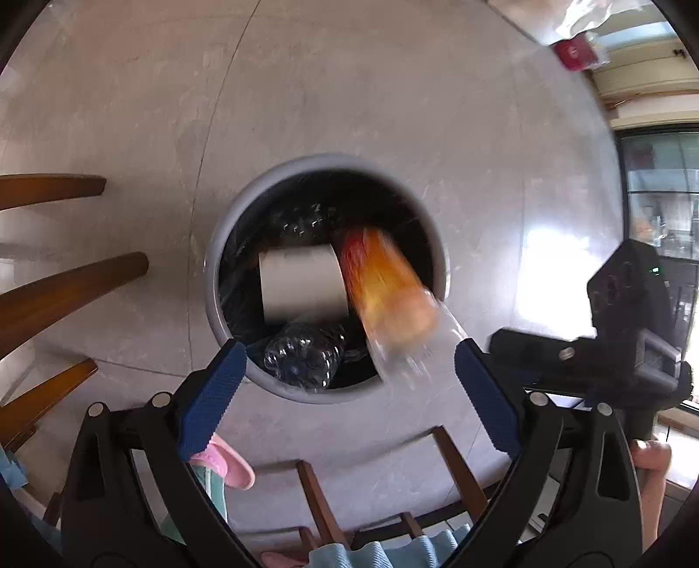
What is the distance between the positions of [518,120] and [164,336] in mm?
1115

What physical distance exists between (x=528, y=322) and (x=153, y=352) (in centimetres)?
100.5

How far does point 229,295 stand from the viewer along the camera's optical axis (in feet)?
0.813

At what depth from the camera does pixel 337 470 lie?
0.554 m

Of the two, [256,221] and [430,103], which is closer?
[256,221]

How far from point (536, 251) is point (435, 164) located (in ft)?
1.480

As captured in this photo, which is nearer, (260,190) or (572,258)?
(260,190)

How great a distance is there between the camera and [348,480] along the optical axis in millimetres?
569

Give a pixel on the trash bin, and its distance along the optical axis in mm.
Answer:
(326,184), 278 mm

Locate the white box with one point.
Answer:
(302, 284)

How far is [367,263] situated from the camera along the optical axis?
279mm

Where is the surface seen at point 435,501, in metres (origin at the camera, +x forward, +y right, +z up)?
(0.702, 0.310, -0.834)

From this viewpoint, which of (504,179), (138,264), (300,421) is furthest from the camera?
(504,179)

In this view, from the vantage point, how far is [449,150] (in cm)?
57.1

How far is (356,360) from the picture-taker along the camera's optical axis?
286 mm

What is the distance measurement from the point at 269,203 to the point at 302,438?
0.504 meters

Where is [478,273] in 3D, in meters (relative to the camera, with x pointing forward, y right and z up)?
(0.628, 0.318, 0.005)

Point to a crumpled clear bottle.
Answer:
(304,361)

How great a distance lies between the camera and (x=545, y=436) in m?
0.045

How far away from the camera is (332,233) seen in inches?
12.39
